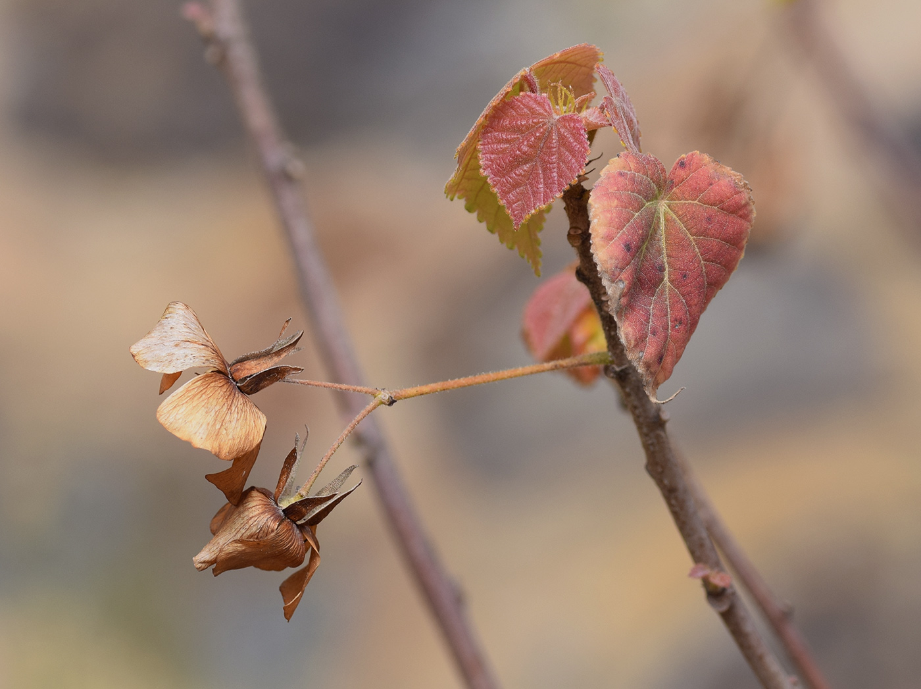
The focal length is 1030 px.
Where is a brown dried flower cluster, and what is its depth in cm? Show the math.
Position in the image: (239, 442)
Edges: (175, 301), (299, 599)
Size in pixels = √((299 - 175)² + (599 - 301)²) = 323 px
Actual size ≈ 4.3 cm
Depth = focal length · actual size / size in pixels = 1030 · 4.3 / 323 = 13.7 cm
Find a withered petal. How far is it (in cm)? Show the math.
Position in the image: (213, 416)
Edges: (166, 399), (262, 433)
Size in pixels = √((262 - 166)² + (433 - 399)²) = 102 px
Actual size ≈ 1.3 cm
Depth = focal length · actual size / size in pixels = 1030 · 1.3 / 102 = 13.1 cm
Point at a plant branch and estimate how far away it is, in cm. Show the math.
Position in the image: (444, 387)
Edges: (295, 495), (604, 352)
Size in pixels = √((604 - 295)² + (495 - 352)²) = 340 px
Actual size ≈ 4.6 cm
Depth = focal length · actual size / size in pixels = 1030 · 4.6 / 340 = 13.9 cm
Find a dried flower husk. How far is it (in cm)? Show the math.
Position in the image: (273, 530)
Edges: (214, 573), (354, 468)
Size in pixels = √((354 - 214)² + (573 - 468)²) = 175 px
Actual size ≈ 2.4 cm
Depth = focal length · actual size / size in pixels = 1030 · 2.4 / 175 = 14.1 cm
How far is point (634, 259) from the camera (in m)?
0.133
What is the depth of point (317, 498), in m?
0.138
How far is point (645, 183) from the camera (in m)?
0.135
